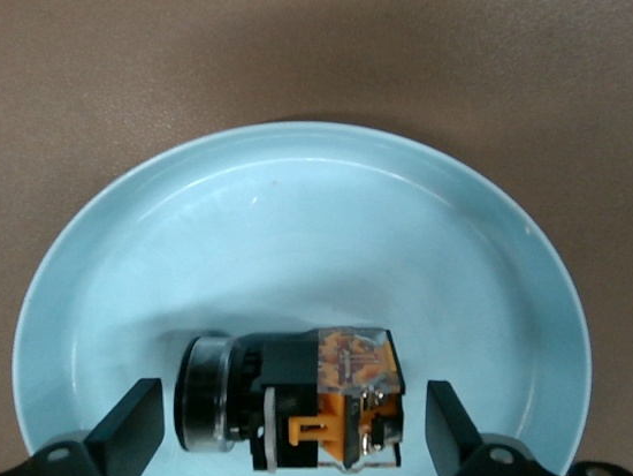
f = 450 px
is there a light blue plate here
Write 1 for yes and 0 for no. -> 1
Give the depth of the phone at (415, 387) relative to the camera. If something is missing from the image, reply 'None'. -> None
How far off is the orange switch at (296, 398) from whoever took this picture? If something is missing from the image, reply 'None'. -> 4.9 inches
